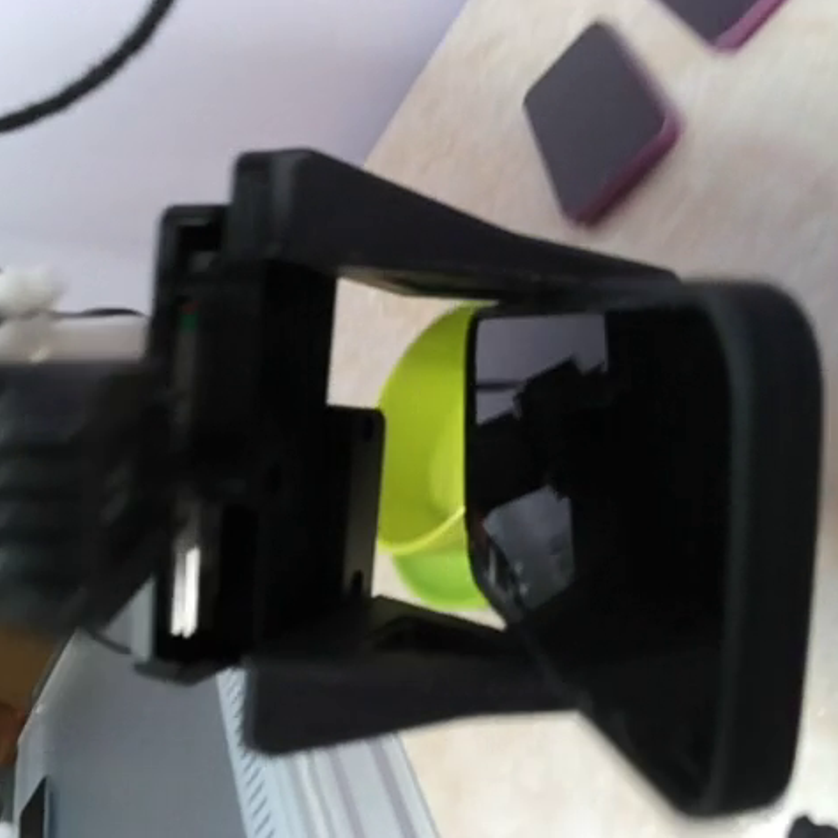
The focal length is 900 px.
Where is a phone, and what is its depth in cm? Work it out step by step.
Location: (603, 122)
Endpoints: (547, 170), (645, 73)
Size in the image = sqrt((645 - 547)^2 + (170 - 73)^2) = 138 px
Physical size: about 7.2 cm
Distance = focal length * physical size / size in the image = 900 * 7.2 / 138 = 47.0 cm
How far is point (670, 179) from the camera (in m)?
0.394
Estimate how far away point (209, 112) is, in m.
0.711
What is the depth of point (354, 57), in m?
0.715
